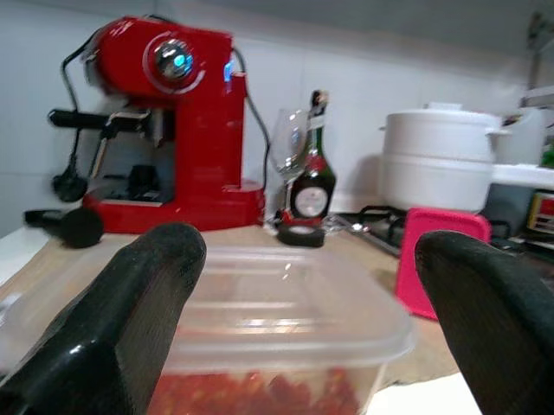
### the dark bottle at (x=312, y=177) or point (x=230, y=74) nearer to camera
point (x=230, y=74)

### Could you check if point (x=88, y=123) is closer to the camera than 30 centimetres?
No.

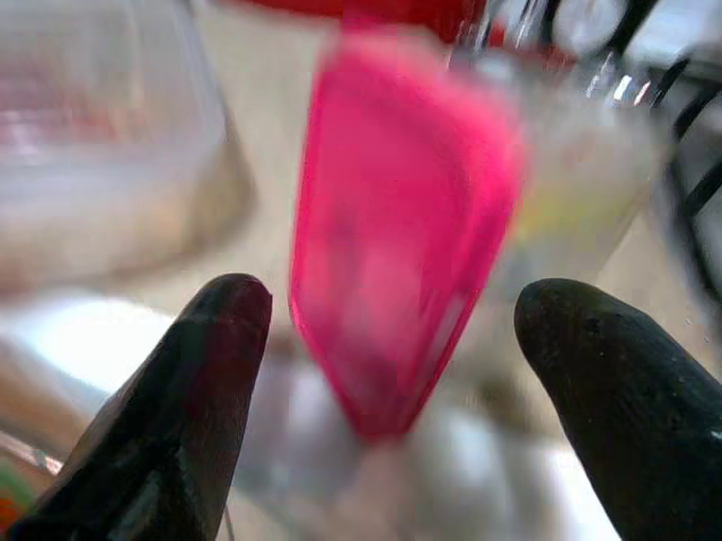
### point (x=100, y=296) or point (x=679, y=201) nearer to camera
point (x=100, y=296)

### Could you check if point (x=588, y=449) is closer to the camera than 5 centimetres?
No.

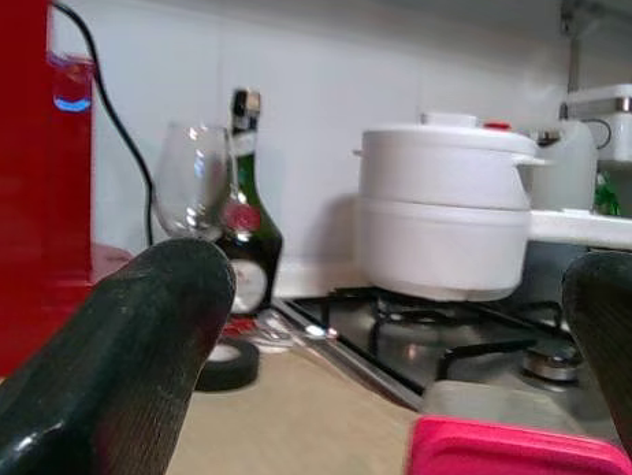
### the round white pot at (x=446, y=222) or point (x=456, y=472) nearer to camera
point (x=456, y=472)

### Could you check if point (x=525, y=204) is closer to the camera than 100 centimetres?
Yes.

